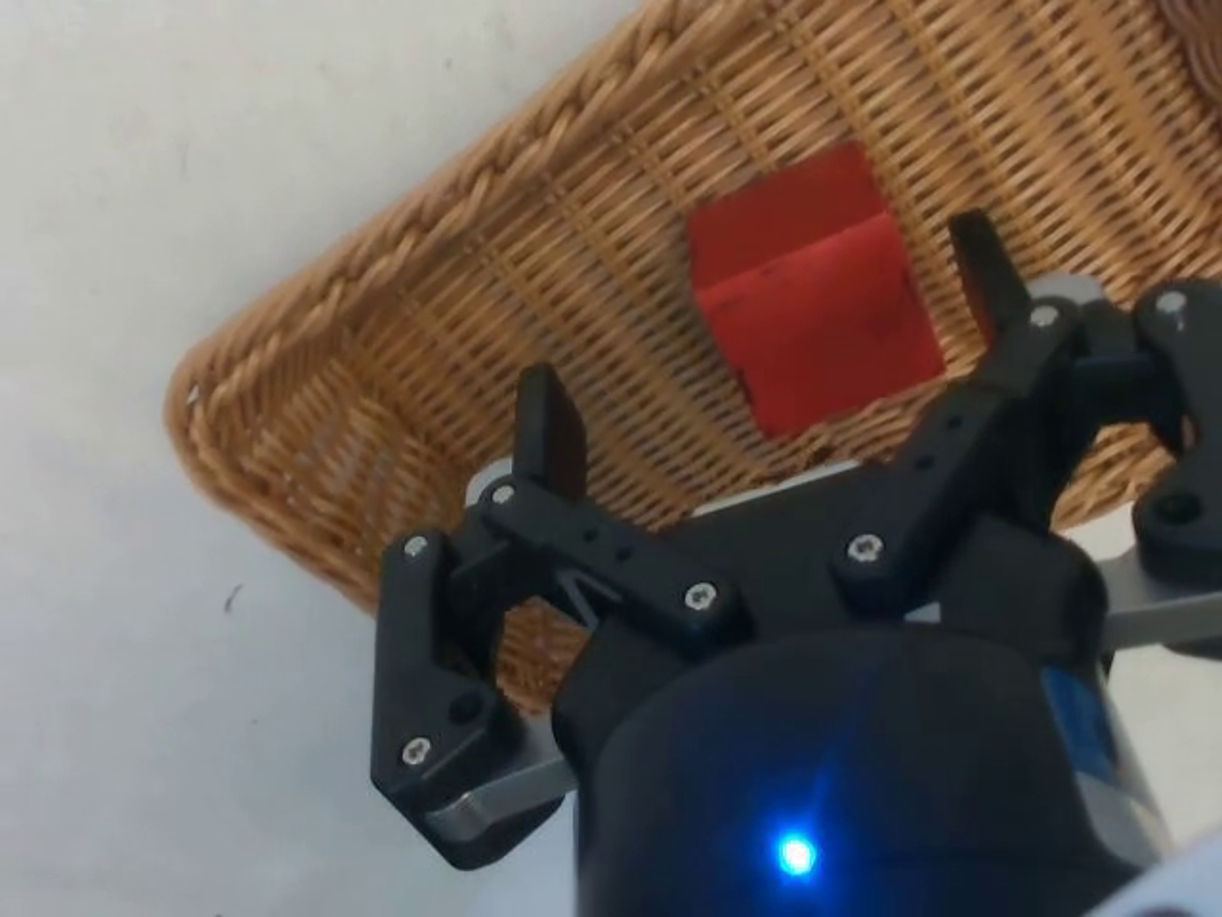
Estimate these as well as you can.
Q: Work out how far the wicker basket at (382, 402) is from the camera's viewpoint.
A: About 36.2 cm from the camera.
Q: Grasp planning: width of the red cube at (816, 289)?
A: Looks like 5.0 cm.
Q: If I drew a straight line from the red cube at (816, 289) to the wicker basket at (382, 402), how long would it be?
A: That's roughly 14.7 cm.
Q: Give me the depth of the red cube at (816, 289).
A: I'd estimate 28.1 cm.
